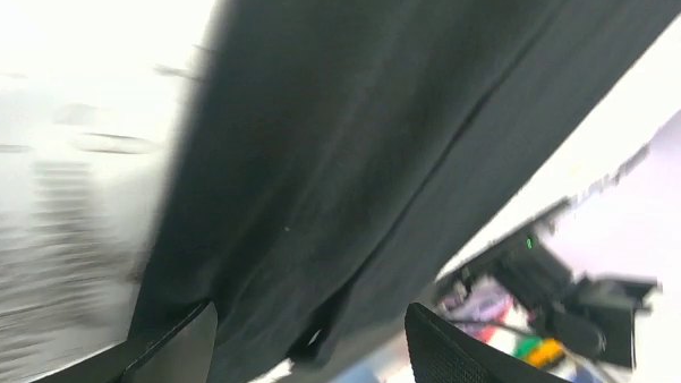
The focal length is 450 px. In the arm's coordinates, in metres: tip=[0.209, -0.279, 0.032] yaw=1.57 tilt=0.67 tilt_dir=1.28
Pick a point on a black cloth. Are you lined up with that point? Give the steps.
Black cloth: at (375, 113)
Going straight down, the gripper lands at: (274, 269)
Offset right in the image ≈ 0.040 m
Offset up in the image ≈ 0.048 m
Image right, in the arm's axes = (cos(yaw), sin(yaw)) = (cos(1.57), sin(1.57)) = (0.001, 1.000)
Image up, in the arm's axes = (-sin(yaw), cos(yaw)) = (-1.000, 0.001)
Move = offset right × image right + offset up × image up = 0.040 × (0.001, 1.000) + 0.048 × (-1.000, 0.001) = (-0.048, 0.040) m
Target = tip + move = (0.209, -0.279) + (-0.048, 0.040) = (0.161, -0.239) m
Length of the move = √((-0.048)² + 0.040²) = 0.062 m
Lined up (within 0.02 m)? 0.062 ≥ 0.02, so no
